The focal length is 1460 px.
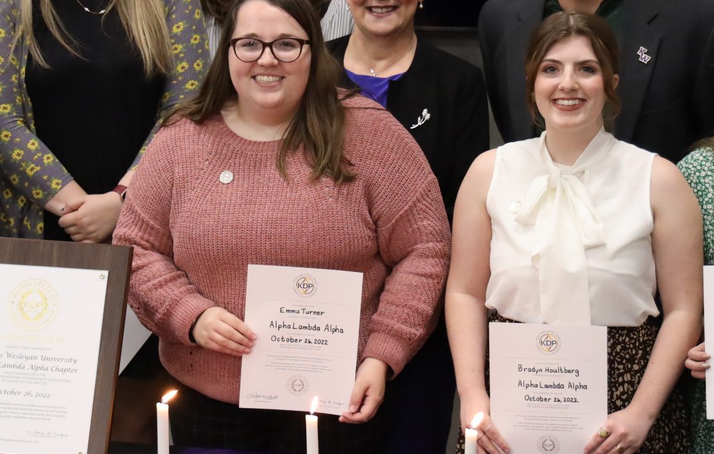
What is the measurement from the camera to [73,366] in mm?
2466

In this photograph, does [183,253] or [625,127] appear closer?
[183,253]

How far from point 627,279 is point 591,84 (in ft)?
1.12

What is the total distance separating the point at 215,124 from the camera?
2.68 metres

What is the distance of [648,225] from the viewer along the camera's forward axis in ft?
8.26

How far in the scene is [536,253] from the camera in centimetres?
251

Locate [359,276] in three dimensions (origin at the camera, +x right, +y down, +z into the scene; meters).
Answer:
(0.00, 0.08, 2.46)

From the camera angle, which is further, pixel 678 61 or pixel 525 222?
pixel 678 61

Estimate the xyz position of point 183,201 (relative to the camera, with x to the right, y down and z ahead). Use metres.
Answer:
(-0.31, -0.05, 2.65)

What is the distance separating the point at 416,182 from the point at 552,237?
12.1 inches

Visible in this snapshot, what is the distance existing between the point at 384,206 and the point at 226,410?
1.60 feet

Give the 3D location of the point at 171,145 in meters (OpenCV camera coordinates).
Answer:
(-0.34, -0.15, 2.69)

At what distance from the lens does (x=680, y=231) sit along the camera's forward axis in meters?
2.54

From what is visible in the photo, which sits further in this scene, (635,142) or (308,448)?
(635,142)

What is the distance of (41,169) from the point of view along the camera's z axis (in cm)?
316

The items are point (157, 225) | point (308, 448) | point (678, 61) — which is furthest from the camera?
point (678, 61)

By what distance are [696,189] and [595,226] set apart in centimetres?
27

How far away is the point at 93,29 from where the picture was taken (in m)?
3.24

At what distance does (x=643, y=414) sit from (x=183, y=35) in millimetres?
1418

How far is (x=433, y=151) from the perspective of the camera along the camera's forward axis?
10.3 ft

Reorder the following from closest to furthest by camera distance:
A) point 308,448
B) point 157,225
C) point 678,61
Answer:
point 308,448 < point 157,225 < point 678,61

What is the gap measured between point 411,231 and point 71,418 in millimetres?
705

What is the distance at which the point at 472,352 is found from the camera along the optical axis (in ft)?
8.40
